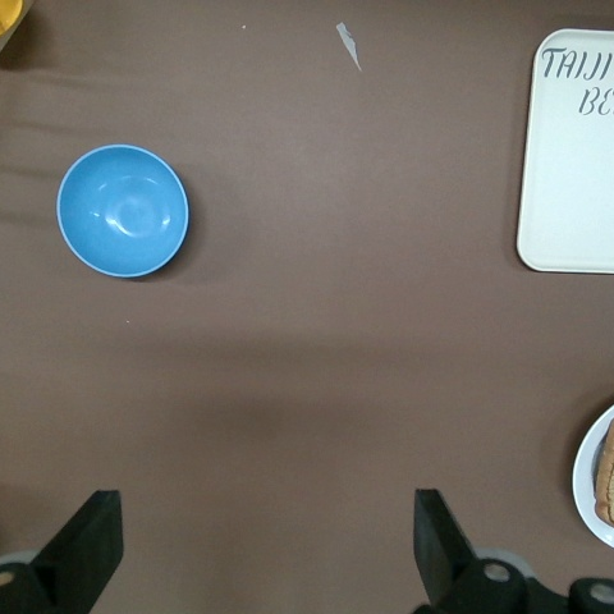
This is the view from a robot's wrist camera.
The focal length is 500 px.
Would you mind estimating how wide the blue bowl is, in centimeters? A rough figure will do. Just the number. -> 13
